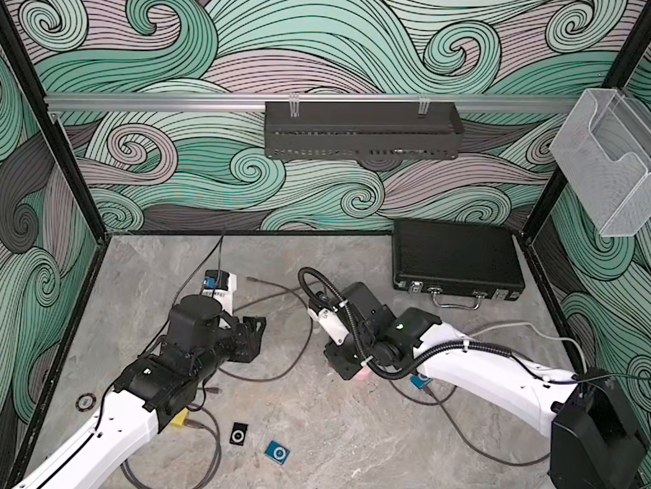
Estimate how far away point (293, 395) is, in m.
0.944
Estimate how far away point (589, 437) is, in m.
0.435
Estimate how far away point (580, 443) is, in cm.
42.9
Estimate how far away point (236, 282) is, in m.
0.725
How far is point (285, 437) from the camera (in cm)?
88.2
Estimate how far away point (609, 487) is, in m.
0.440
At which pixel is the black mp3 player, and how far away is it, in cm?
(239, 430), 87.7 cm
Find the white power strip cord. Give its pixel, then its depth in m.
(554, 338), 1.026 m
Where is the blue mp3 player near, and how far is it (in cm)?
(279, 453), 84.9 cm
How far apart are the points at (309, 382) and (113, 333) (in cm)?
46.5
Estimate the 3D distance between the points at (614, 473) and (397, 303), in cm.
65.8
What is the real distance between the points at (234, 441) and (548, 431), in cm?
57.0
